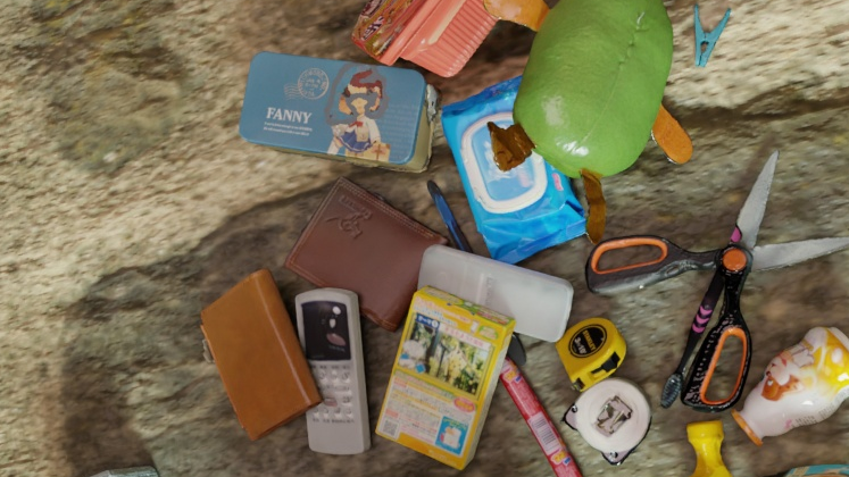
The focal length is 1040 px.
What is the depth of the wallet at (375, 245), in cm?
94.3
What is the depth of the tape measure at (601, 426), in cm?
88.0
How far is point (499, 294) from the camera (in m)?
0.886
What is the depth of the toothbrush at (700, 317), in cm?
87.6
